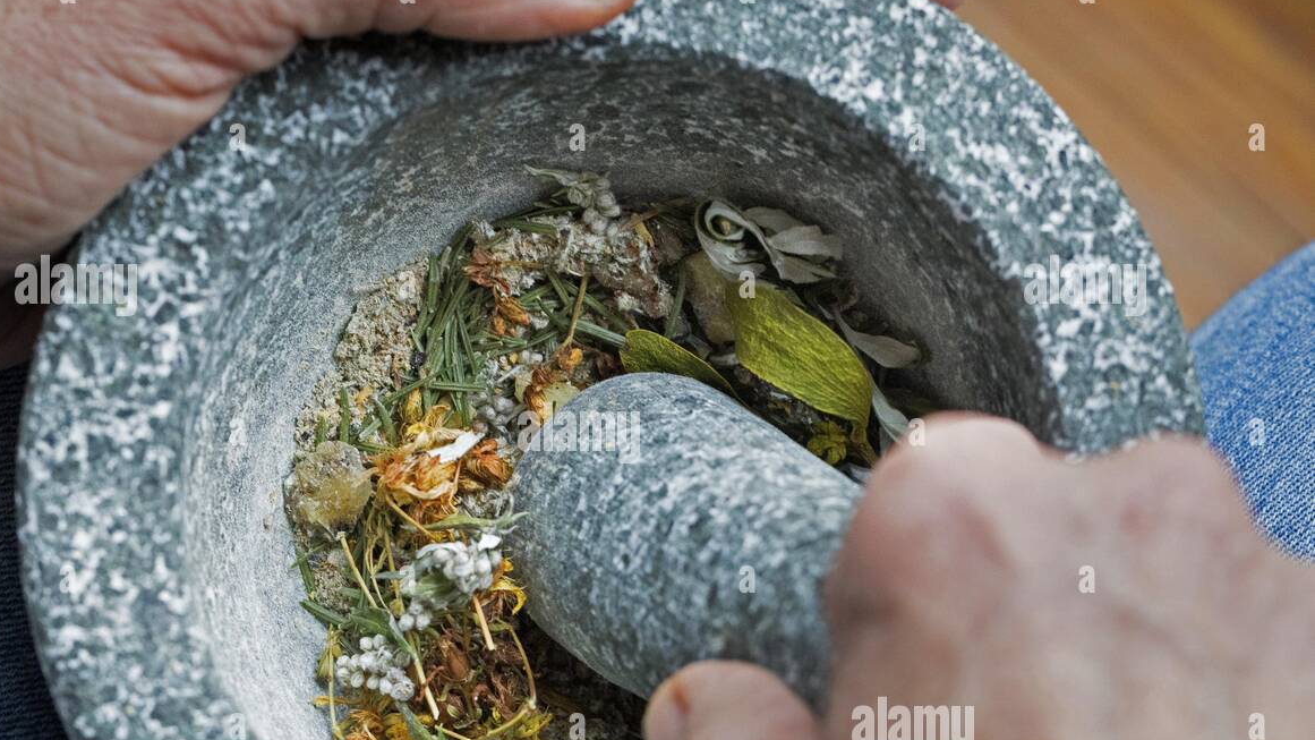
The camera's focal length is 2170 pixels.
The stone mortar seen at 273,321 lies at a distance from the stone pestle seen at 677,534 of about seven centimetres.
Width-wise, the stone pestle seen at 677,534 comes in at five centimetres.
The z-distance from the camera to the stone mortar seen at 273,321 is thirty-four centimetres.
